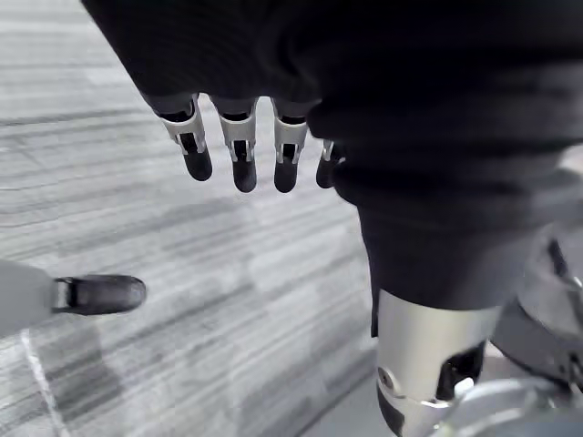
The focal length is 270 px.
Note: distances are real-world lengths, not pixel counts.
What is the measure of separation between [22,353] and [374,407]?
0.594 metres

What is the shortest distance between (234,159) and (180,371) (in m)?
0.462

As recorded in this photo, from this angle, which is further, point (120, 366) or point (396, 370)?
point (120, 366)

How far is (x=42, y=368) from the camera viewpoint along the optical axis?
41.1 centimetres

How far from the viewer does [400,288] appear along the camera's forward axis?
0.072m

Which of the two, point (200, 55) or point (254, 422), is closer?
point (200, 55)

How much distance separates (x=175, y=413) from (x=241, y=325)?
173 millimetres

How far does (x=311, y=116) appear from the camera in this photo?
73mm

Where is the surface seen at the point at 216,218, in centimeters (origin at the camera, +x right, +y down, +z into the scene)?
(-17.4, -1.8, 57.9)

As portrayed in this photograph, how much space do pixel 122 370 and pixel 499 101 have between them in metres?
0.581

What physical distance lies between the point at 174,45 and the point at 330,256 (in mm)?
631

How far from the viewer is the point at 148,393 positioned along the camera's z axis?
0.461 m

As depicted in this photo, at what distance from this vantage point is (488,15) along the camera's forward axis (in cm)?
3.9

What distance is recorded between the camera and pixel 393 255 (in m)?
0.067

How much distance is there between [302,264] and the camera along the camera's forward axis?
642mm

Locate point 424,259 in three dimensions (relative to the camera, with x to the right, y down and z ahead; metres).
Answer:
(0.028, 0.007, 0.062)

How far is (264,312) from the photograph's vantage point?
1.883 ft

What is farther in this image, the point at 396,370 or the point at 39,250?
the point at 39,250

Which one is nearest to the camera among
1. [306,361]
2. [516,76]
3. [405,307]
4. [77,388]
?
[516,76]

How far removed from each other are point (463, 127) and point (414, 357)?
0.063 m

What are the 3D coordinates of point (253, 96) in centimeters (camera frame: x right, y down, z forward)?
(-1.5, -4.5, 9.4)

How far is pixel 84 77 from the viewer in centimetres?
52.3

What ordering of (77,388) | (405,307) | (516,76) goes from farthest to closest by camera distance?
(77,388), (405,307), (516,76)
